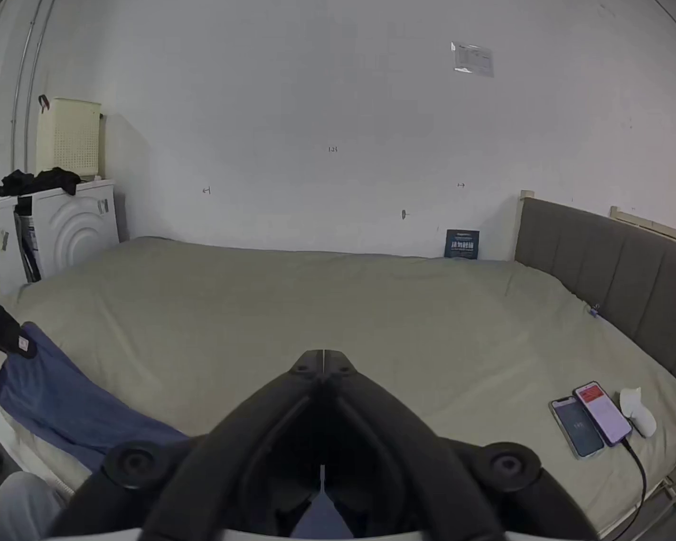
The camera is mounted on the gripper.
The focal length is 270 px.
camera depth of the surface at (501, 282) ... 87.2 cm
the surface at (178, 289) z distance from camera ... 75.8 cm
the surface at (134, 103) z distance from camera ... 105.6 cm
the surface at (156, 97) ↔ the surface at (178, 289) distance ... 115.5 cm
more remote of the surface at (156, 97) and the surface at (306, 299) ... the surface at (156, 97)
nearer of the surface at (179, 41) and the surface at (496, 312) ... the surface at (496, 312)
